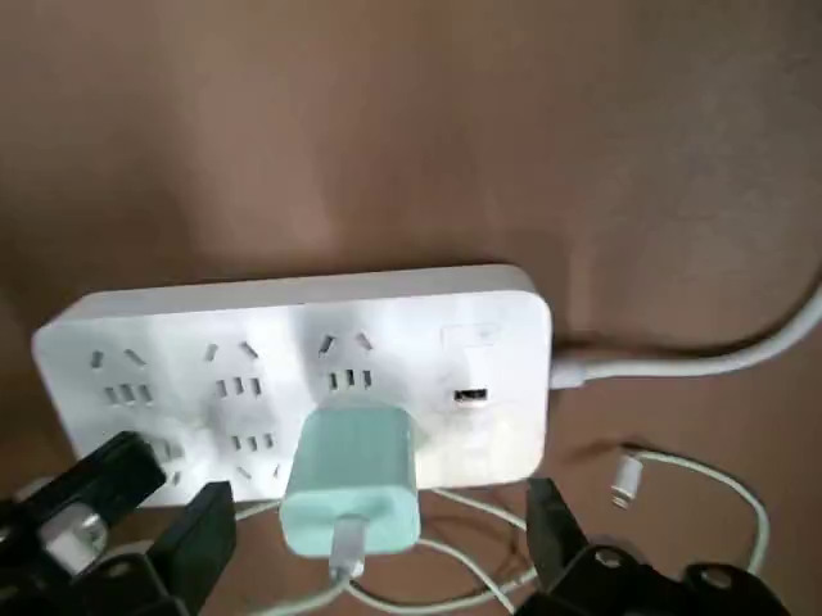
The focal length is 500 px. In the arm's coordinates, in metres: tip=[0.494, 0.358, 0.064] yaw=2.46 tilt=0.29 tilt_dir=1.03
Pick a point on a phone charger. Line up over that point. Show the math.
Phone charger: at (349, 476)
Where the gripper would land: (385, 484)
Error right in the image: about -0.011 m
Error up in the image: about 0.003 m
Image right, in the arm's axes = (cos(yaw), sin(yaw)) = (cos(2.46), sin(2.46)) = (-0.777, 0.630)
Image up, in the arm's axes = (-sin(yaw), cos(yaw)) = (-0.630, -0.777)
Move = error right * image right + error up * image up = -0.011 * (-0.777, 0.630) + 0.003 * (-0.630, -0.777) = (0.007, -0.009) m
Target = tip + move = (0.494, 0.358) + (0.007, -0.009) = (0.501, 0.349) m
Distance to move = sqrt(0.007^2 + (-0.009)^2) = 0.011 m
Already lined up (within 0.02 m)? 0.011 < 0.02, so yes
